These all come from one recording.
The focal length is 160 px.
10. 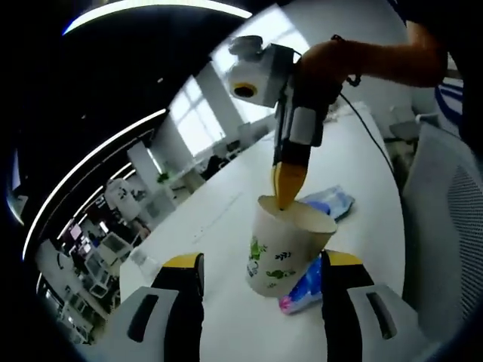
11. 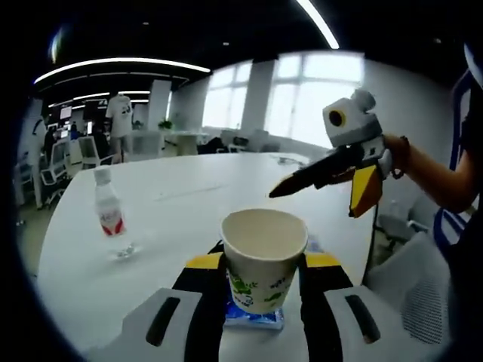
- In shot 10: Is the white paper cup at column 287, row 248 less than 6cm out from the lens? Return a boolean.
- False
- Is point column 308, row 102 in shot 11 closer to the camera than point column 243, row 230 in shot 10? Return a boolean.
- False
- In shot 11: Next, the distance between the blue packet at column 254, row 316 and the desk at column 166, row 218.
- 32.4cm
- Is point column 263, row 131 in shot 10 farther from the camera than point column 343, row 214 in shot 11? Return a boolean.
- True
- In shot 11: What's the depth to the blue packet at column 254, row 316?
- 16.2cm
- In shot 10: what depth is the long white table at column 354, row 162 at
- 44.7cm
